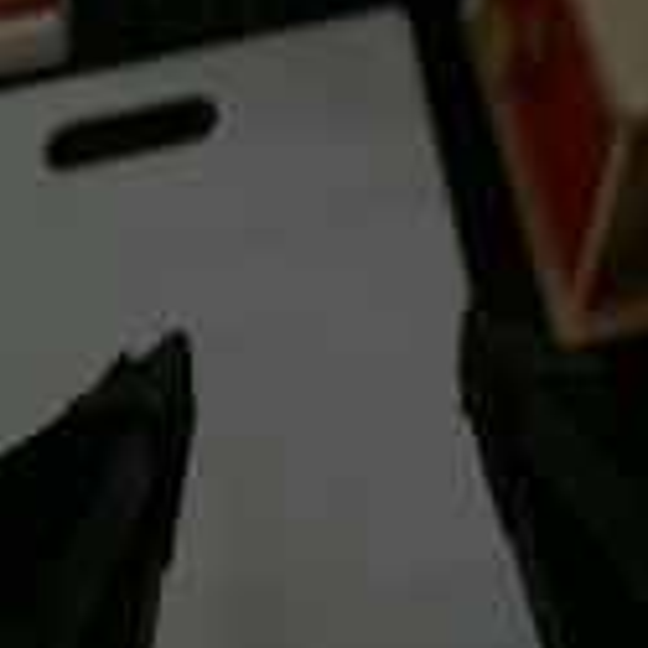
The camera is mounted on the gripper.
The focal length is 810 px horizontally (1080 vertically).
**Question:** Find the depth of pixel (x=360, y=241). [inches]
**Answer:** Approximately 14.0 in.

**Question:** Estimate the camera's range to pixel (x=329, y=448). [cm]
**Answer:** Roughly 31.4 cm from the viewpoint.

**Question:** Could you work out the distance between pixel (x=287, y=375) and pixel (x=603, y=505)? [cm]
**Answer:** Best guess: 23.8 cm.

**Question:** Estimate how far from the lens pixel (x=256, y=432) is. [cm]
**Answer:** I'd say 32.0 cm.

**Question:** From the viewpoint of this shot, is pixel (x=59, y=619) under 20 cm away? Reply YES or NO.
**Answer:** YES

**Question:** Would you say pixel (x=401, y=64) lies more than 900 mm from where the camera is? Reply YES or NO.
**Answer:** NO

